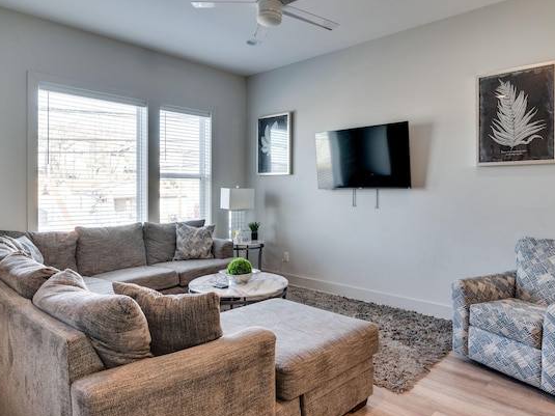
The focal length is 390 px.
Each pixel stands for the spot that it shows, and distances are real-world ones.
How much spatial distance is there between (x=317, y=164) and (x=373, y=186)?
825 mm

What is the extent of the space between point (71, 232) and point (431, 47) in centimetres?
396

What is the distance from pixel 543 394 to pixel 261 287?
6.40ft

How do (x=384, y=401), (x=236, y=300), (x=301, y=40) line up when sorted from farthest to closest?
(x=301, y=40)
(x=236, y=300)
(x=384, y=401)

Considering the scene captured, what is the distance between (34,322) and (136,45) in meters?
3.73

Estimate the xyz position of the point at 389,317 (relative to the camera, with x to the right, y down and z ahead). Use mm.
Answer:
(1080, 1058, 3720)

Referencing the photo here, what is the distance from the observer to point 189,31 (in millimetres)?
3983

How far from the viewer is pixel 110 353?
1365 millimetres

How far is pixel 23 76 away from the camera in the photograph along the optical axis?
363cm

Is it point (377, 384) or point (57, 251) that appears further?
point (57, 251)

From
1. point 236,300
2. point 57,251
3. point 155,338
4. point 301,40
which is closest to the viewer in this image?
point 155,338

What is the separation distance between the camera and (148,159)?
15.0 feet

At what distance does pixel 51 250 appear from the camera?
11.7 ft

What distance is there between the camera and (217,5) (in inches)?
111

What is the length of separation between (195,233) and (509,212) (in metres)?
3.16

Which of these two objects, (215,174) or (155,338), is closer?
(155,338)

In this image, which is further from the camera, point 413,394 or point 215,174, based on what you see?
point 215,174

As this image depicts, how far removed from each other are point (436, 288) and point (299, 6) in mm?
2956

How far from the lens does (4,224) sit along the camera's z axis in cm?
359

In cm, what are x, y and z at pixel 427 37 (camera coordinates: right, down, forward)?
(150, -169, 380)

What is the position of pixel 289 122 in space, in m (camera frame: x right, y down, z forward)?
(0.16, -1.11, 5.03)

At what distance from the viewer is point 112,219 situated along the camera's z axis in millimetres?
4314

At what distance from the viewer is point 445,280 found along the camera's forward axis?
373cm
